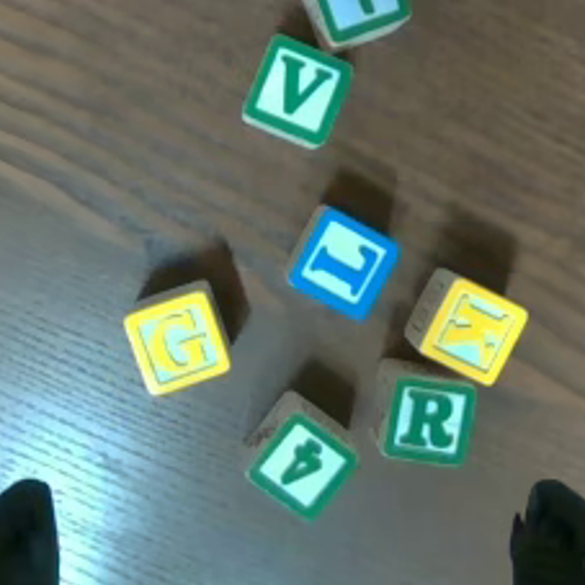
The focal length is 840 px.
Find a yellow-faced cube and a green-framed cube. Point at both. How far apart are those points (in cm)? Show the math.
Yellow-faced cube: pixel (173, 323), depth ≈ 29.0 cm
Green-framed cube: pixel (305, 78), depth ≈ 28.6 cm
Offset in the image plane ≈ 9.5 cm
Depth offset = 29.0 − 28.6 = 0.4 cm
Total distance = √(offset in the image plane² + depth offset²) = √(9.5² + 0.4²) = 9.5 cm
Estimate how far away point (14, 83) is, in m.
0.310
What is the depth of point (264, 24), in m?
0.313
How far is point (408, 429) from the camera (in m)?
0.297
